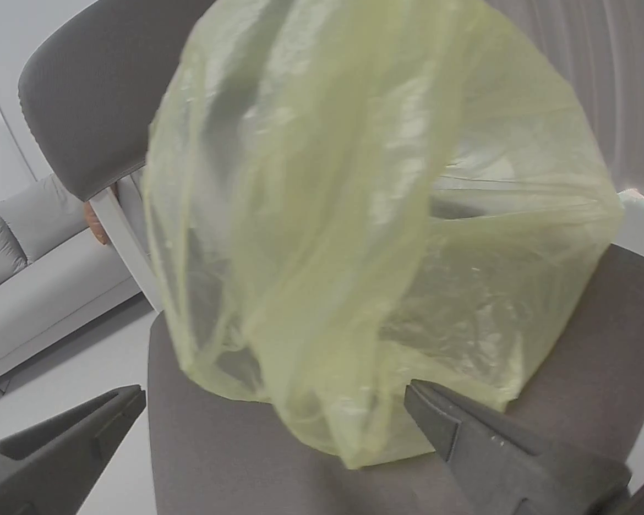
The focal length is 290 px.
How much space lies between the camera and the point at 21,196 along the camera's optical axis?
3.077 feet

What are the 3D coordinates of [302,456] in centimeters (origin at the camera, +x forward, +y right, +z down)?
(13.8, -0.7, 10.9)

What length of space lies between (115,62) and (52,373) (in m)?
1.431

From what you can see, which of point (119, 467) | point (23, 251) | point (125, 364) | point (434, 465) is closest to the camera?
point (434, 465)

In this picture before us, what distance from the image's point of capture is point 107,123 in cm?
20.9

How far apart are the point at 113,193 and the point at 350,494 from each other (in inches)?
13.25

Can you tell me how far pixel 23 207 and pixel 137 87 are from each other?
1.532 meters

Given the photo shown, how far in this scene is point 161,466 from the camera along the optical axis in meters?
0.144

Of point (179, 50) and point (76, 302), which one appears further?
point (76, 302)

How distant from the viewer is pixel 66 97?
7.15 inches

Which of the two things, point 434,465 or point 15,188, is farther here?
point 15,188

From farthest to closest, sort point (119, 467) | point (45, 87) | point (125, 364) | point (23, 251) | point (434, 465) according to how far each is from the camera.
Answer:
point (23, 251) → point (125, 364) → point (119, 467) → point (45, 87) → point (434, 465)

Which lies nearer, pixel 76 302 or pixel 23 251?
pixel 76 302

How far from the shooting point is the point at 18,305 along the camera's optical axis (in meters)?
0.739

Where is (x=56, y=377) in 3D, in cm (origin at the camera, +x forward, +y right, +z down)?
(85.7, -114.1, 55.9)

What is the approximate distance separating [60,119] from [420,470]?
38.9 cm

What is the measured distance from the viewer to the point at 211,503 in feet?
0.392

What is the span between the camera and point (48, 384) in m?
0.826

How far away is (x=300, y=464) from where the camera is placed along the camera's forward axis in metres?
0.134

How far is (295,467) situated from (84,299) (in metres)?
1.227

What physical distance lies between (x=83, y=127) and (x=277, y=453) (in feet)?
1.051

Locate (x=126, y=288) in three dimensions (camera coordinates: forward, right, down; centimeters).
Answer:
(100.3, -80.5, 13.5)

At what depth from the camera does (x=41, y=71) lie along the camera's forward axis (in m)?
0.162
